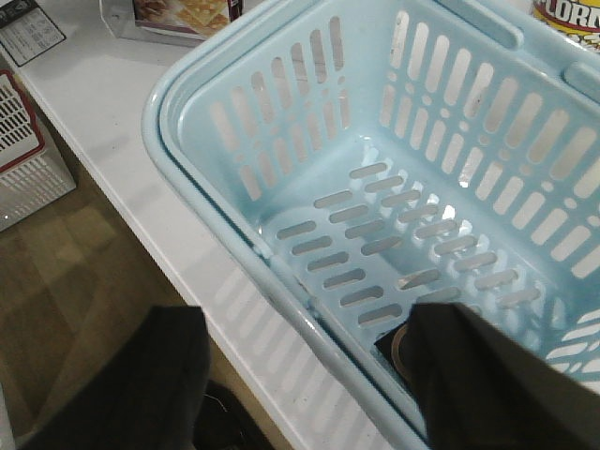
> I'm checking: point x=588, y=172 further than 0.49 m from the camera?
No
